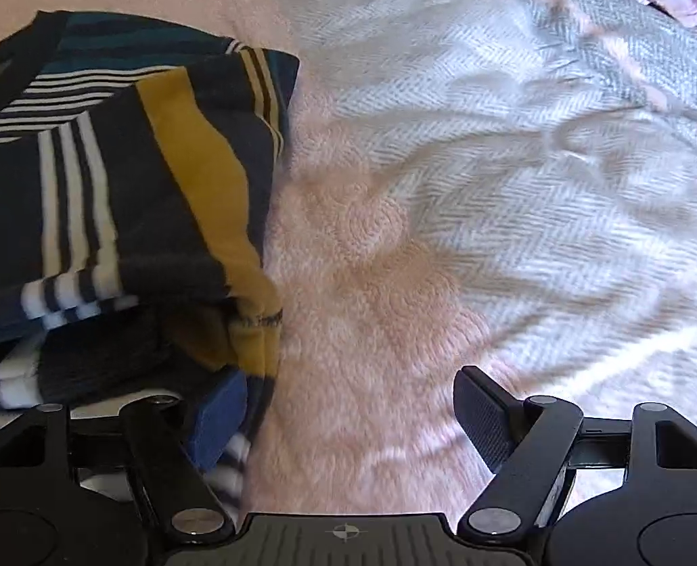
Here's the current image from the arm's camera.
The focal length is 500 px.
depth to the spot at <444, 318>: 17.5 centimetres
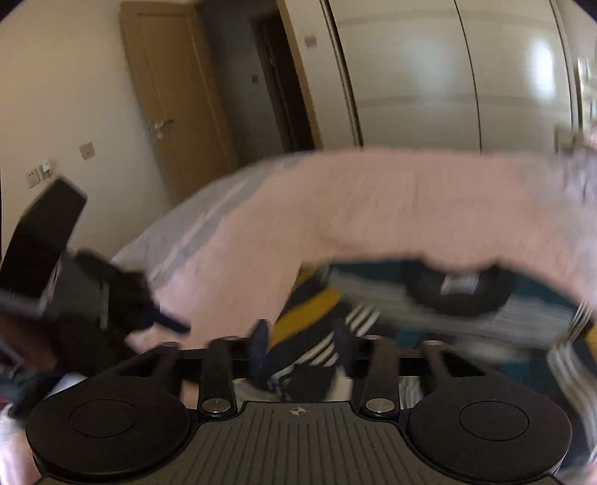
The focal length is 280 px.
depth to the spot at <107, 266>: 19.4 centimetres
